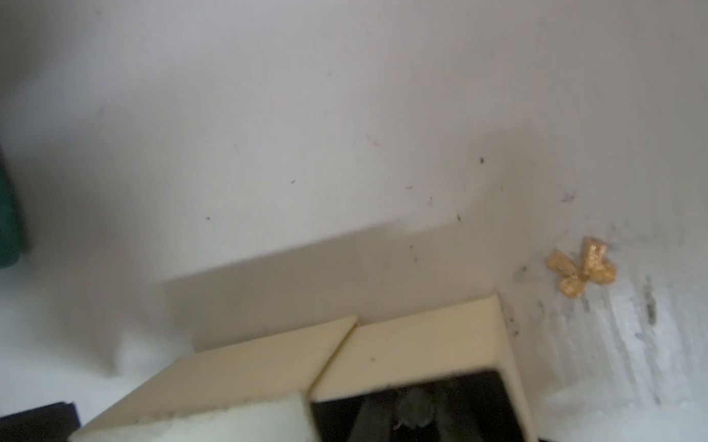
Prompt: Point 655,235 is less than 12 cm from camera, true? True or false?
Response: true

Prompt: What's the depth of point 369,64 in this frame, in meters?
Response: 0.10 m

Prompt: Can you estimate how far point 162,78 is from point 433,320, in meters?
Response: 0.12 m

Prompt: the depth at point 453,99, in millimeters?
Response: 90 mm

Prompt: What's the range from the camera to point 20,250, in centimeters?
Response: 17 cm

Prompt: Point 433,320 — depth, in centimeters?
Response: 10 cm

